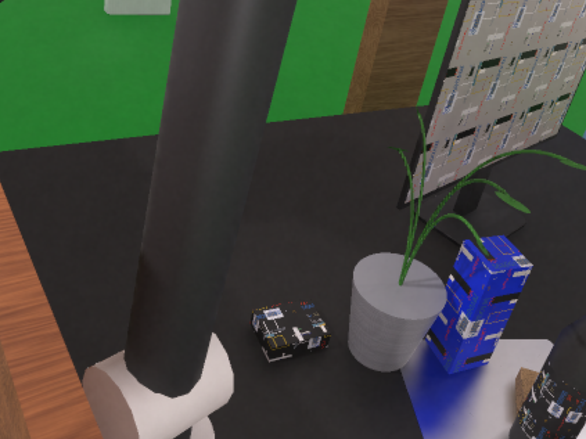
[INFO] spatial distance the box at (290, 328) to the monitor at (502, 94): 54.7 centimeters.
[INFO] nearer of the bottle at (574, 377) and the box at (290, 328): The bottle.
[INFO] est. distance the spot at (513, 384) to the bottle at (574, 377): 21.1 centimeters.
[INFO] Euclidean the spot at (112, 424)–the spot at (540, 410): 50.3 centimeters.
[INFO] the spot at (115, 125) to the spot at (211, 387) dist: 209.8 centimeters.
